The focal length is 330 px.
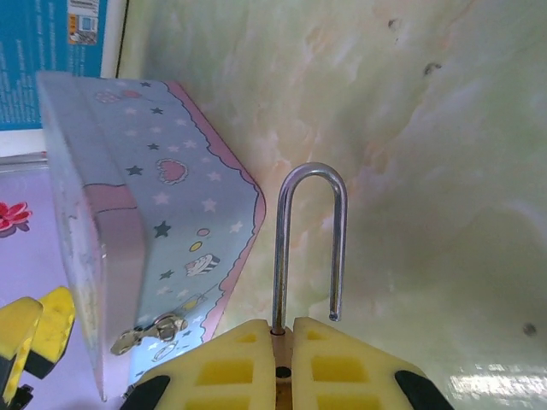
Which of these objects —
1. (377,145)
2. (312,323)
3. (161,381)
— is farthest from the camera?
(377,145)

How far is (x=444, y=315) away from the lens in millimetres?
99

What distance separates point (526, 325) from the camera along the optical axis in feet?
0.270

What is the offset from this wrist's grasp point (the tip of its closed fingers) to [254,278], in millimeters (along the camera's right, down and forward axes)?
(-14, 3, 90)

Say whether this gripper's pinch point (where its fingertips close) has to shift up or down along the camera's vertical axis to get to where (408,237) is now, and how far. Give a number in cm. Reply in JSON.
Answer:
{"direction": "up", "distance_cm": 2.6}

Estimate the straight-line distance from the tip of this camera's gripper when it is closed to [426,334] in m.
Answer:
0.048

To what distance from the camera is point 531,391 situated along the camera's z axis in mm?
84

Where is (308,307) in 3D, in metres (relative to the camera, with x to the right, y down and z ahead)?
(0.015, 0.046, 0.149)

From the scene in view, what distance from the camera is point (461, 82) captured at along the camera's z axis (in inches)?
3.32

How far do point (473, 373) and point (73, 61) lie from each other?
12.97 inches

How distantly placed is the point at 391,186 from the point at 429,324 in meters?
0.045

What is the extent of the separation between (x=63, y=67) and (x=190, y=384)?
30.2cm

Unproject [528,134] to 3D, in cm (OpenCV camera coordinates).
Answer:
(5.8, -1.6, 7.5)

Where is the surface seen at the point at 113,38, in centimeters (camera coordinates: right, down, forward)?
(-13.4, -13.7, 27.1)

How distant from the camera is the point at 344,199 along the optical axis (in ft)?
0.301

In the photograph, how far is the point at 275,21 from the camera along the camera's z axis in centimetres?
13.4

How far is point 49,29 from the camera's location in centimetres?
24.0

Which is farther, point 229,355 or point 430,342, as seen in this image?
point 430,342

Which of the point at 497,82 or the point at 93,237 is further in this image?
the point at 93,237

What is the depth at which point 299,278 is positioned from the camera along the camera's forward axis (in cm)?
15.1

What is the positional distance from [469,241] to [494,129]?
0.098ft

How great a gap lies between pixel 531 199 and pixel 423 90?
1.54 inches

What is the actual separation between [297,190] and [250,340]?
7.5 cm

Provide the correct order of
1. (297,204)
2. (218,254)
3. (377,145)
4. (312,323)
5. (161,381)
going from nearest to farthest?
1. (161,381)
2. (312,323)
3. (377,145)
4. (297,204)
5. (218,254)

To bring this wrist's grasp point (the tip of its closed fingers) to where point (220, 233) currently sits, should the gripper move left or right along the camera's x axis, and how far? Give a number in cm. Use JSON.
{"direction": "left", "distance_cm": 2.7}

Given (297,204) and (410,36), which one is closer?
(410,36)

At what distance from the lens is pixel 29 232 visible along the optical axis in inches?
29.18
